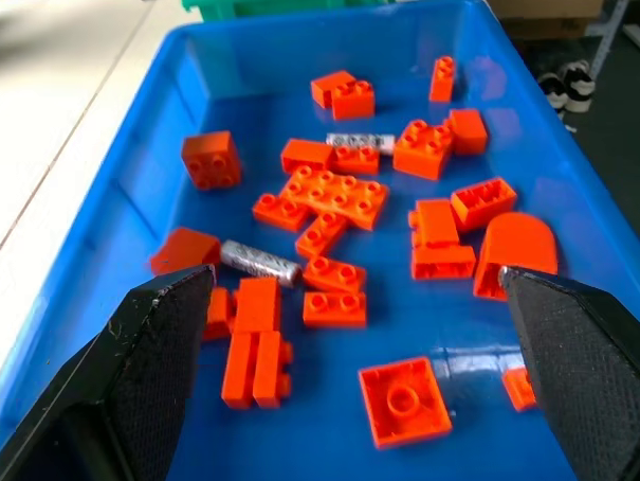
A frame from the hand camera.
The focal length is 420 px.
Q: How far into the scene is point (563, 200), counting from the camera?
A. 0.08 m
B. 0.19 m
C. 0.30 m
D. 0.12 m
A: B. 0.19 m
Q: What's the spatial distance between point (456, 201) and point (276, 275)?
A. 0.04 m
B. 0.07 m
C. 0.03 m
D. 0.10 m
A: D. 0.10 m
Q: Checking: how far is point (597, 198) from point (423, 198)?
A. 0.25 m
B. 0.41 m
C. 0.10 m
D. 0.16 m
A: C. 0.10 m
